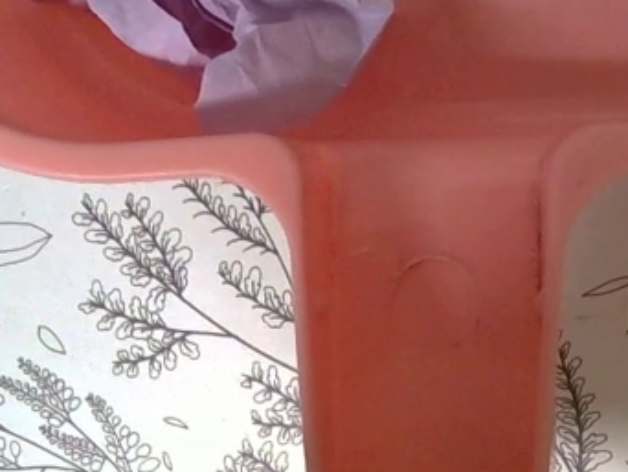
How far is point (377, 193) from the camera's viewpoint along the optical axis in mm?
68

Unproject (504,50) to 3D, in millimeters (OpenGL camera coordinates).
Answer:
(26, 26, -97)

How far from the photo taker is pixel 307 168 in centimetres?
6.7

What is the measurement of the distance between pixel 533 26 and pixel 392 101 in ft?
0.073

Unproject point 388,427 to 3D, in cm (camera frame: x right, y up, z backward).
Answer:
(0.7, -1.9, -7.0)

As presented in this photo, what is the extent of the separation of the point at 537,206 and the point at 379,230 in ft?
0.049

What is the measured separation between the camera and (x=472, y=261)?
0.067m

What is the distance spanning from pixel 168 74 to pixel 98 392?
0.070 m

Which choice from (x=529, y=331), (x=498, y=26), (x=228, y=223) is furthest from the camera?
(x=228, y=223)

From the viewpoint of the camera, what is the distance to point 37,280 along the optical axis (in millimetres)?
146

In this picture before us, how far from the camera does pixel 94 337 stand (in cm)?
14.3

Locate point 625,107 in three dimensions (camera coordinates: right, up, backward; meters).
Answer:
(0.042, 0.017, -0.092)

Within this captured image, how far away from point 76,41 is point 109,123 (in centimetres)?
1.7

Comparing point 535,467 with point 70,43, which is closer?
point 535,467

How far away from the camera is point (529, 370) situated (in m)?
0.065

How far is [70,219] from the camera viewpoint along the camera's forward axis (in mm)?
142

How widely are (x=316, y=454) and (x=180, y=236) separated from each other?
7.2 cm

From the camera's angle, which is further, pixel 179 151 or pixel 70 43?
pixel 70 43

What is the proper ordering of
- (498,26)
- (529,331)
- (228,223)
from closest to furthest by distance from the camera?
(529,331), (498,26), (228,223)

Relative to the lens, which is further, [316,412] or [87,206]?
[87,206]

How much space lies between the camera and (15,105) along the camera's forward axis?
85 millimetres

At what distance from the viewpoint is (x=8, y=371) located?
15.0 centimetres
